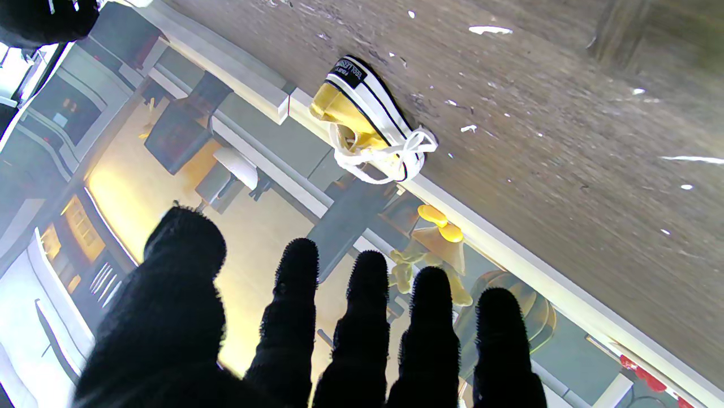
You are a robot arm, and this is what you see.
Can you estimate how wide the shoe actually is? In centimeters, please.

9.2 centimetres.

